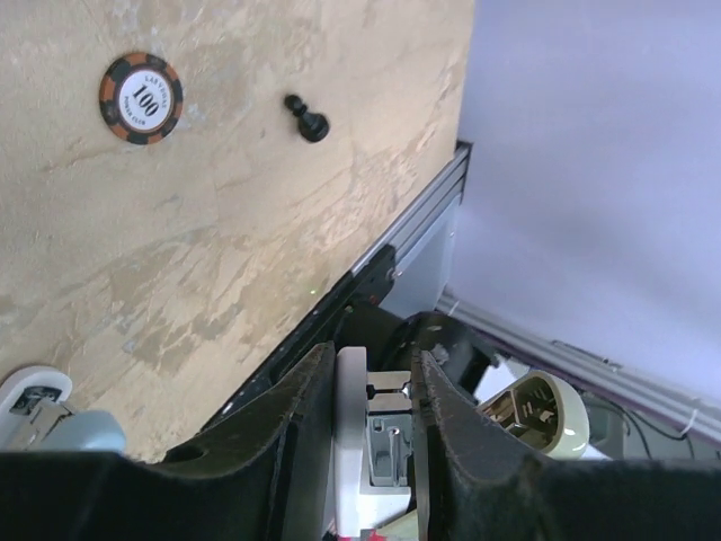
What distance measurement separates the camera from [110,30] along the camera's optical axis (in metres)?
0.202

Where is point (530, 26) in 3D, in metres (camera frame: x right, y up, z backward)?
(0.177, 0.255, -0.491)

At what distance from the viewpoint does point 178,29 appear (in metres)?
0.226

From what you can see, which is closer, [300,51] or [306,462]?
[306,462]

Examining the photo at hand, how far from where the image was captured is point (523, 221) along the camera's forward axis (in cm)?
65.4

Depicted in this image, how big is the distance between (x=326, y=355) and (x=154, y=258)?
17.5 centimetres

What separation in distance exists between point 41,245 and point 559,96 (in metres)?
0.503

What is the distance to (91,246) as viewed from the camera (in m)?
0.234

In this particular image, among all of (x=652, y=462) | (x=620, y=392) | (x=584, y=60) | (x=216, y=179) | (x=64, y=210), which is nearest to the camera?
(x=652, y=462)

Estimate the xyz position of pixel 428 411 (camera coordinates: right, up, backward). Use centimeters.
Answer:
(1.3, -2.7, -9.2)

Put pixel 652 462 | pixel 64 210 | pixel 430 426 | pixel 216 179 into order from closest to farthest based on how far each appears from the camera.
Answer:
pixel 652 462
pixel 430 426
pixel 64 210
pixel 216 179

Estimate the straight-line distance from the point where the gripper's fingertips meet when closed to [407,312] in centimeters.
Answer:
55.3

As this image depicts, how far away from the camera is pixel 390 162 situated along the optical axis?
0.470 m

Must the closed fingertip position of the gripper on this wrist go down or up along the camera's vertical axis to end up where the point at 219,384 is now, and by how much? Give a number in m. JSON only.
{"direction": "down", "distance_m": 0.061}

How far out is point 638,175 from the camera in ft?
1.717

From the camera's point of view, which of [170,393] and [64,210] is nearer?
[64,210]

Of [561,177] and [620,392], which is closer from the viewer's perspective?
[561,177]

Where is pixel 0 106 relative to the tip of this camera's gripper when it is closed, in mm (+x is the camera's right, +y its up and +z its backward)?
(-131, 84, -33)

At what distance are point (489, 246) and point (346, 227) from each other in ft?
1.109

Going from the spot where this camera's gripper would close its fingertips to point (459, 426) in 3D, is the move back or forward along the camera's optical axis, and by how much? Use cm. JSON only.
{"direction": "back", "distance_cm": 6.5}

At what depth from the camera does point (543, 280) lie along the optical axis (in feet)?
2.289

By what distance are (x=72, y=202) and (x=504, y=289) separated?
2.102 feet

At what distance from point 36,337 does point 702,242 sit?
2.048 ft

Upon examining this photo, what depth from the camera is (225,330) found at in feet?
1.157

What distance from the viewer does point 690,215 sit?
51.8cm

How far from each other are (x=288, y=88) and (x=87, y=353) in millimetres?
188

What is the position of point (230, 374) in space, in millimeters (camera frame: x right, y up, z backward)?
(-99, -80, -380)
